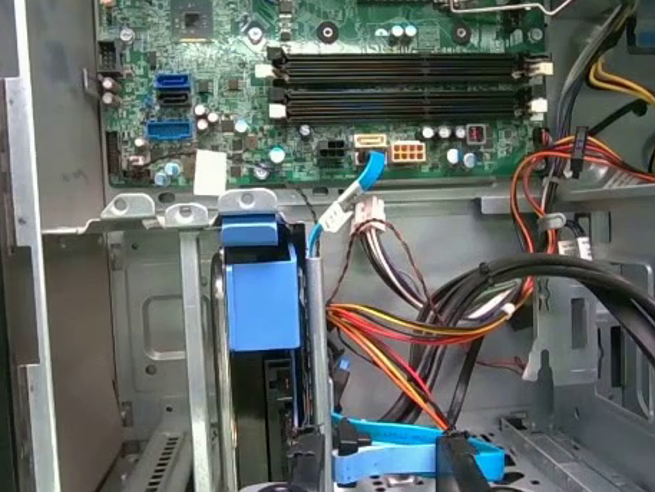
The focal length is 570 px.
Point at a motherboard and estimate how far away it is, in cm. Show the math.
Pixel: (283, 36)
Edge pixels: (98, 44), (545, 44)
Size in the image = 545 - 98 = 447 px
Actual size: about 24.7 cm
Distance from the camera = focal length * actual size / size in the image = 570 * 24.7 / 447 = 31.5 cm
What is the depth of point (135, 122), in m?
0.30
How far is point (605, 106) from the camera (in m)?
0.34
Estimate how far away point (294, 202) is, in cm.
32.2
